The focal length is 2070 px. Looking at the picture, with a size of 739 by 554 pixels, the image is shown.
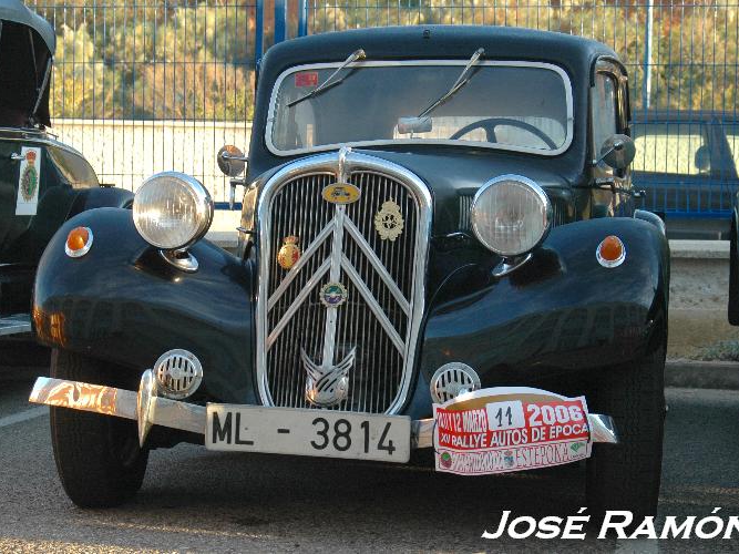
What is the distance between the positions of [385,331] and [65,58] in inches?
401

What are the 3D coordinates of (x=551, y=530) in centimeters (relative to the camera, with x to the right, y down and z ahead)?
(60, 84, 685)

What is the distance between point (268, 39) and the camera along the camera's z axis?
53.0ft

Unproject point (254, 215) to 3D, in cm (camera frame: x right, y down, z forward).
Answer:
(-42, -23, 761)

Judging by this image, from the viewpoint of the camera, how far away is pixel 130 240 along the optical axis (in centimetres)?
713

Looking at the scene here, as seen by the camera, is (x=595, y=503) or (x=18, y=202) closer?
(x=595, y=503)

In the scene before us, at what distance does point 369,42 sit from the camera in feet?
29.9

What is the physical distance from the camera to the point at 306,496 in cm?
756

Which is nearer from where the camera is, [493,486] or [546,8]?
[493,486]

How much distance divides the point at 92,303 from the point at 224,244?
7099mm

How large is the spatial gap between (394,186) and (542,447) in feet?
4.01

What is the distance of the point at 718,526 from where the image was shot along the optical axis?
6.98 meters

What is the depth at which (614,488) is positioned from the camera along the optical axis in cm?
655

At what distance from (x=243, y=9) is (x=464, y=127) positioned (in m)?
7.93

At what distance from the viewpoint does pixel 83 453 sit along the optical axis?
700cm

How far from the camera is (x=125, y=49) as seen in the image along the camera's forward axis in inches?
637

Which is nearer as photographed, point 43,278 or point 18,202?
point 43,278

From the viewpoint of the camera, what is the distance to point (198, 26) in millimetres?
16056

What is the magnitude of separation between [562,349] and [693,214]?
9002 millimetres

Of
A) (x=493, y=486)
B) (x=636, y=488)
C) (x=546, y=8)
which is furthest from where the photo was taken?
(x=546, y=8)

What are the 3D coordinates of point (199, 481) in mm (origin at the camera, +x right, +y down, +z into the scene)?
(-655, 790, 7999)

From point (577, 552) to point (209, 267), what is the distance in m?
1.65

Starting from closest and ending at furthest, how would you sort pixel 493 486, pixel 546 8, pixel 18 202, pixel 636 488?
pixel 636 488 < pixel 493 486 < pixel 18 202 < pixel 546 8
